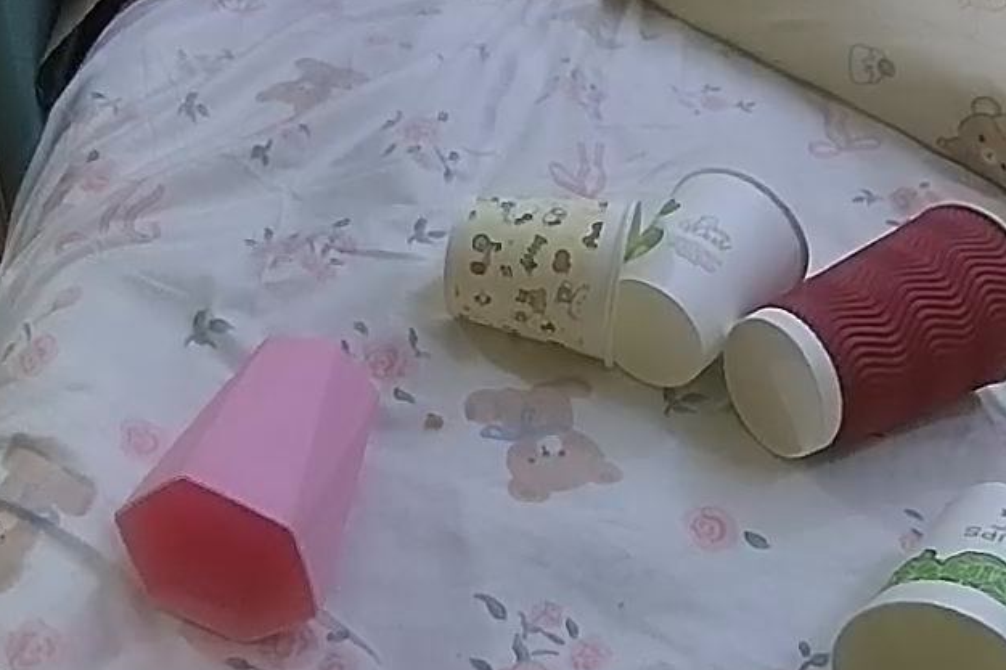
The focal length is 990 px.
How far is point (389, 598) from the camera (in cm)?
32.4
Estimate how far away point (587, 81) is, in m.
0.572
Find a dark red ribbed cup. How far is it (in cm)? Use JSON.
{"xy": [928, 312], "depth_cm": 36.2}
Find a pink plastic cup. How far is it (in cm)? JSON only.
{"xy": [232, 529], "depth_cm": 27.9}
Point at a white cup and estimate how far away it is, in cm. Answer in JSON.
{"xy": [722, 246], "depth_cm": 38.4}
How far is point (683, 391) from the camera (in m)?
0.406
